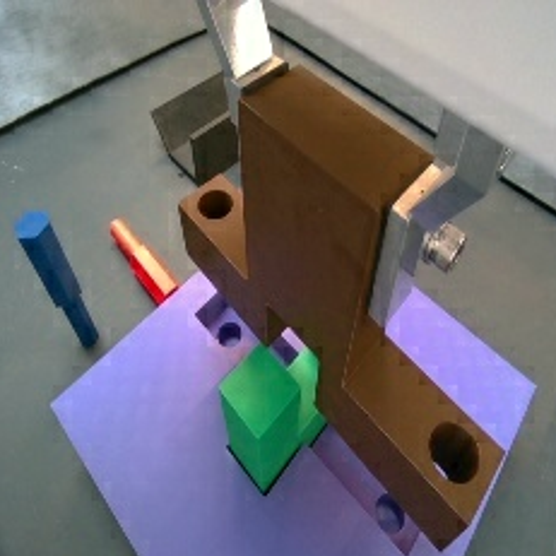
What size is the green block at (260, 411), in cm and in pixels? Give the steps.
Actual span: about 5.6 cm
Edges: (231, 373), (292, 453)
Apparent span = sqrt((292 - 231)^2 + (453 - 373)^2) = 101 px
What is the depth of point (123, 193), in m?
0.419
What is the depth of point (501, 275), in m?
0.376
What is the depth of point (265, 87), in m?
0.139
